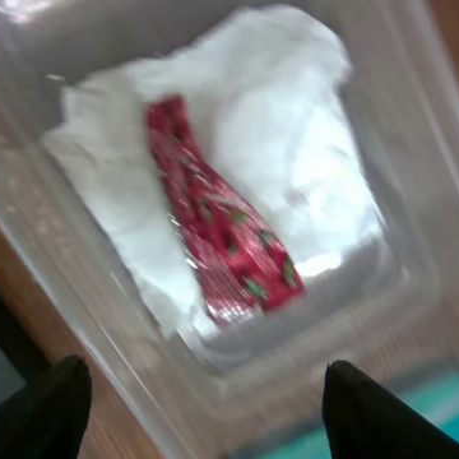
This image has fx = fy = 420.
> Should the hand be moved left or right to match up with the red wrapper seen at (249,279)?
Right, no doubt.
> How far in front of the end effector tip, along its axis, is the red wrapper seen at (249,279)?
13.1 cm forward.
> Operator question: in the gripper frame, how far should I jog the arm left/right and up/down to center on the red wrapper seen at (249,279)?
You'd move 2.4 cm right and 5.8 cm down.
